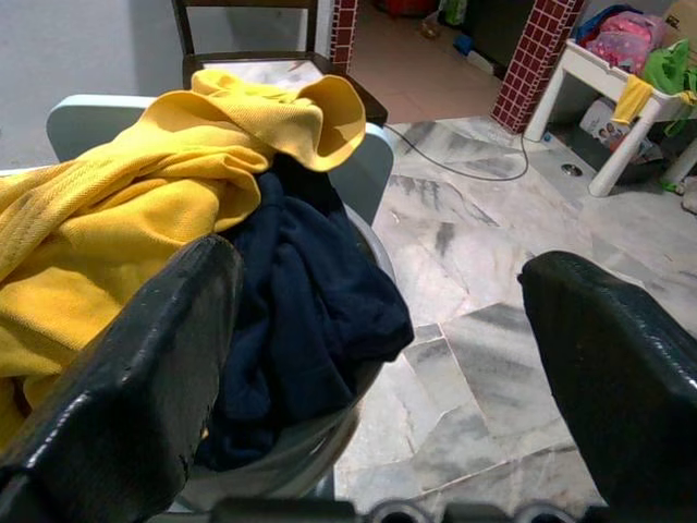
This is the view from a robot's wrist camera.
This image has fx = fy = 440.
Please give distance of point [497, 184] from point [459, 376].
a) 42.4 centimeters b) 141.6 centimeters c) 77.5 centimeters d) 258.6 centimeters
c) 77.5 centimeters
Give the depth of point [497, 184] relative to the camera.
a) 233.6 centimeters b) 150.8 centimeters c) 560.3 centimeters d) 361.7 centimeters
b) 150.8 centimeters
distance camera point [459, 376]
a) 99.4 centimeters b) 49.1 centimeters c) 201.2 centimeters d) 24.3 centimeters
a) 99.4 centimeters
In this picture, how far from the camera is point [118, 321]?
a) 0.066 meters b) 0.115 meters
a) 0.066 meters
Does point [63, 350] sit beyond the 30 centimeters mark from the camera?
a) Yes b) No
b) No
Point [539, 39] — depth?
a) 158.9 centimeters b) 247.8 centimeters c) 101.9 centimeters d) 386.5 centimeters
a) 158.9 centimeters
